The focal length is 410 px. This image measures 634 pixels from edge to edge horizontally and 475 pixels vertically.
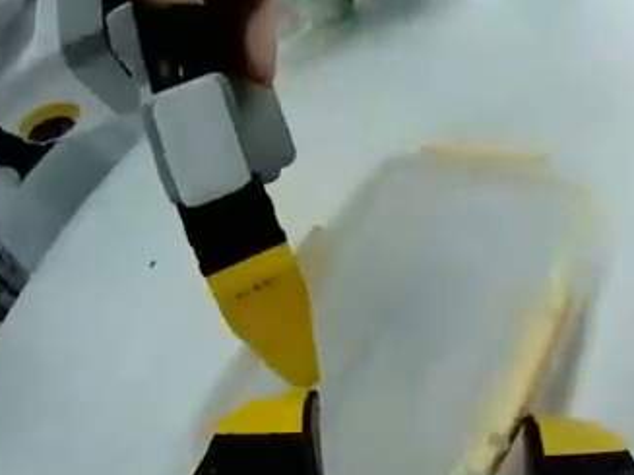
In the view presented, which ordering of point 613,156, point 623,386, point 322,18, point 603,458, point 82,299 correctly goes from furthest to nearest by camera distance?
point 322,18, point 82,299, point 613,156, point 623,386, point 603,458

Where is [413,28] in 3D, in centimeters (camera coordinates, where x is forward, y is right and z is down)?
(50.4, 12.2, -28.9)

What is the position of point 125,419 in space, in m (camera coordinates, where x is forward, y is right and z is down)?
(0.294, -0.169, 0.149)

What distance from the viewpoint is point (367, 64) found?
48.3cm

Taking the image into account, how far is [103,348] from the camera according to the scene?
1.264ft

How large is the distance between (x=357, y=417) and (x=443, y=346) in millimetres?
57

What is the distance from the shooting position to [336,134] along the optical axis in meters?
0.396

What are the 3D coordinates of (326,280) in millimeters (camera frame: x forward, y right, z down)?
(269, 6, 28)

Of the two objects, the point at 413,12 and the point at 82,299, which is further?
the point at 413,12

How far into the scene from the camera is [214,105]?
0.097 meters

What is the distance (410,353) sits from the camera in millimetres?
201

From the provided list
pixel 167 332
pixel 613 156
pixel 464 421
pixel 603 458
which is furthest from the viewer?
pixel 167 332

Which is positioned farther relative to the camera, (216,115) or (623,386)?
(623,386)

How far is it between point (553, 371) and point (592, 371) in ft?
0.058

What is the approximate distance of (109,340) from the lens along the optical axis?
1.272ft

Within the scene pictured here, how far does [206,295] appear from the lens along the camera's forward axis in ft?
1.098

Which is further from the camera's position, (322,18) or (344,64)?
(322,18)

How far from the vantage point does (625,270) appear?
0.513ft

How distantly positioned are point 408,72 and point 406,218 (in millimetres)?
225

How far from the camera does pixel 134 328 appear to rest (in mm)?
371

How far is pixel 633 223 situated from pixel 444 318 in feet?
0.374

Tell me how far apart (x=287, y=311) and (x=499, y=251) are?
0.474ft

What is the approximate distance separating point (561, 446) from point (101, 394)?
1.270 feet
